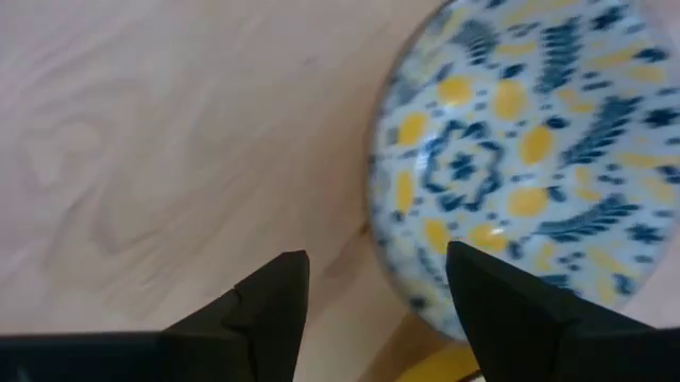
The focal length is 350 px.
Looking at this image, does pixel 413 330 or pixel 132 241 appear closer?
pixel 132 241

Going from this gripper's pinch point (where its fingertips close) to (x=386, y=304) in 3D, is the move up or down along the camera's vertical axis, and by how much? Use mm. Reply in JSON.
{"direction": "down", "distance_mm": 36}

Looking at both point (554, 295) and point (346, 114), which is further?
point (346, 114)

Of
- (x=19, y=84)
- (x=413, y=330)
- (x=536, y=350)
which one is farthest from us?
(x=413, y=330)

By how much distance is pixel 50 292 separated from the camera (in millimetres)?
129

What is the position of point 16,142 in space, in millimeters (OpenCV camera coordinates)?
(-116, -18, 121)

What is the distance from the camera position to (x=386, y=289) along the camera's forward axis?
172 millimetres

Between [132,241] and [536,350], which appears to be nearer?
[536,350]

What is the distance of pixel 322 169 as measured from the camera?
6.14 inches

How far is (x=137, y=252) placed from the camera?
136 millimetres

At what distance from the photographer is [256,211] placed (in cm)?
14.9

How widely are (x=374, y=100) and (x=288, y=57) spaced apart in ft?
0.14

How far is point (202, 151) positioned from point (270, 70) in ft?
0.14

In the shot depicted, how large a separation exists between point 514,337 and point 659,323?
0.26m

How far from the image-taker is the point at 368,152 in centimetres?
16.2

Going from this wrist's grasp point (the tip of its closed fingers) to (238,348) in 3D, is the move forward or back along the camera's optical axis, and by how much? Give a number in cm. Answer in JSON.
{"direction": "back", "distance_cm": 5.4}

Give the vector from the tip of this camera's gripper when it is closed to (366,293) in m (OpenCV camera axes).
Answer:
(0.001, 0.030, 0.060)

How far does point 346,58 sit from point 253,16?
4.3 centimetres

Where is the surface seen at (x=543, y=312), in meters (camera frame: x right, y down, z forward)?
(0.037, 0.022, 0.062)

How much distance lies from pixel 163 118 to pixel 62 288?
0.247 ft

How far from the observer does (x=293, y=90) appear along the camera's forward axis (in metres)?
0.15

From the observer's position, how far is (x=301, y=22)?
146 mm

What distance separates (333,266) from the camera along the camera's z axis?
0.16 meters

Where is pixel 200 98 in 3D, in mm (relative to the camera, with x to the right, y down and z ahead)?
(-57, -39, 137)

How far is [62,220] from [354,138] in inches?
4.73

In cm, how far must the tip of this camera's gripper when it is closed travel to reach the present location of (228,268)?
7.2

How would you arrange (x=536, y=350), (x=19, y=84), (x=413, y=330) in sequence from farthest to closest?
(x=413, y=330), (x=19, y=84), (x=536, y=350)
